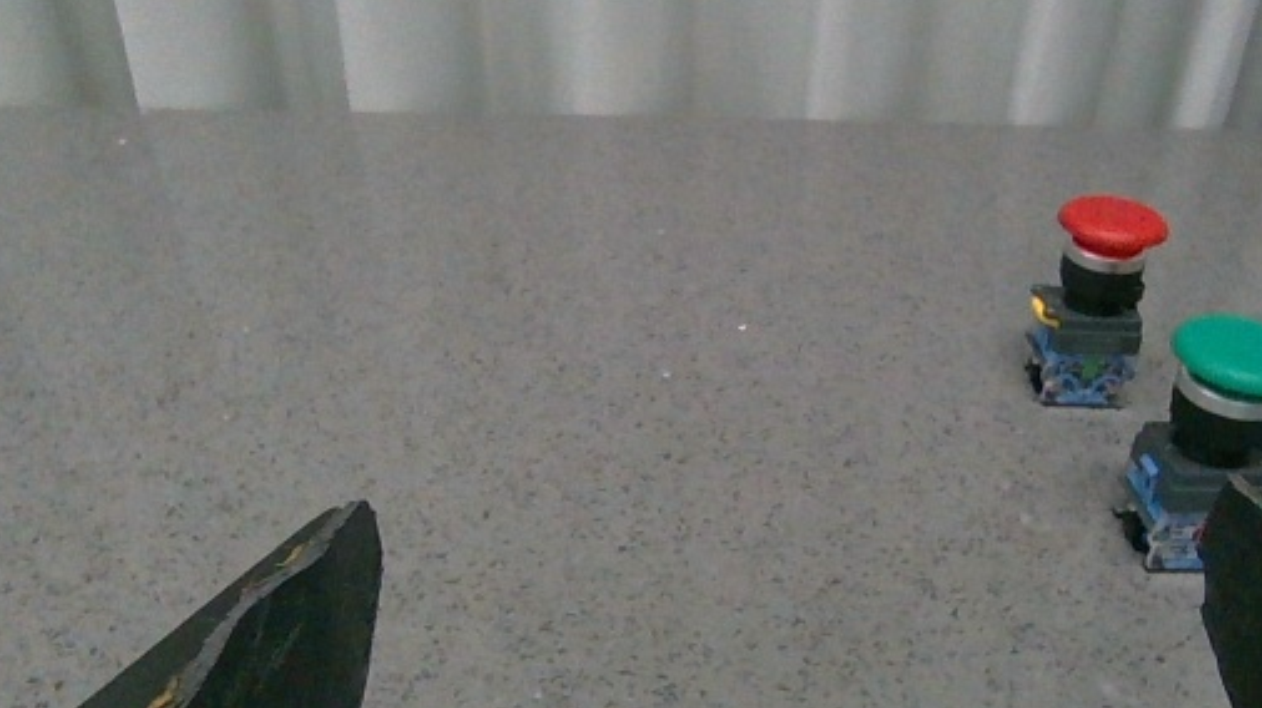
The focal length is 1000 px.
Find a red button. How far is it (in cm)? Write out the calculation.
Location: (1118, 228)
Opposite edges: (1066, 226), (1168, 226)
Size in pixels = 1168 - 1066 = 102 px
True size ≈ 3.6 cm
Distance from the camera = focal length × true size / size in pixels = 1000 × 3.6 / 102 = 35.3 cm
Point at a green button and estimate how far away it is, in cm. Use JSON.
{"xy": [1245, 357], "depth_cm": 28.2}
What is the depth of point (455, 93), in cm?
69.6
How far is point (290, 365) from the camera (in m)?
0.407
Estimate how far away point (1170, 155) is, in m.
0.645
